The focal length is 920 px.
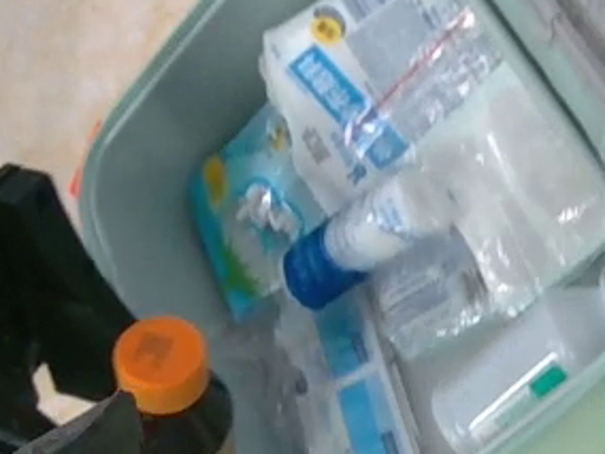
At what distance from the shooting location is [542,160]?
0.365 metres

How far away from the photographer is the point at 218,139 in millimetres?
501

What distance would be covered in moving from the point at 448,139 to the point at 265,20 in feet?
0.378

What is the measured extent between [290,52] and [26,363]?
185 millimetres

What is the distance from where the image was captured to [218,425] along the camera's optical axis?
315 millimetres

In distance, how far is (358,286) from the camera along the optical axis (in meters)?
0.419

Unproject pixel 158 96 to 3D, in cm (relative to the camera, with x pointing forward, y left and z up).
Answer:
(46.6, 6.8, 6.3)

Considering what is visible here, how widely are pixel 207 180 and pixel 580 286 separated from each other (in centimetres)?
21.9

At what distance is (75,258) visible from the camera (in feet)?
1.141

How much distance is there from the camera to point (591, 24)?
0.945 feet

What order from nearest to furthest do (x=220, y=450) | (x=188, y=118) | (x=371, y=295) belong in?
(x=220, y=450) → (x=371, y=295) → (x=188, y=118)

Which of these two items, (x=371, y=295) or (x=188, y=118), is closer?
(x=371, y=295)

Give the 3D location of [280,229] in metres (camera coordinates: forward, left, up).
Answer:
(0.455, 0.010, -0.002)

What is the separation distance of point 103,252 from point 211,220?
6.0 cm

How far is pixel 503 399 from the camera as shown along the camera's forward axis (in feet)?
1.070

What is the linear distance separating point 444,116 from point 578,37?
0.376 feet

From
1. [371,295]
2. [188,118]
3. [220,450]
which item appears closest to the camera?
[220,450]

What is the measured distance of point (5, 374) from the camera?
0.352 metres

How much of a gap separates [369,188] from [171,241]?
12.9 cm

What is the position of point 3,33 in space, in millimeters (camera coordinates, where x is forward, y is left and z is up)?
(747, 226, 147)

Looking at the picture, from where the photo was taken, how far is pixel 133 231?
478 mm

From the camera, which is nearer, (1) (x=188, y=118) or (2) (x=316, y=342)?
(2) (x=316, y=342)

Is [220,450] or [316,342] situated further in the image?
[316,342]
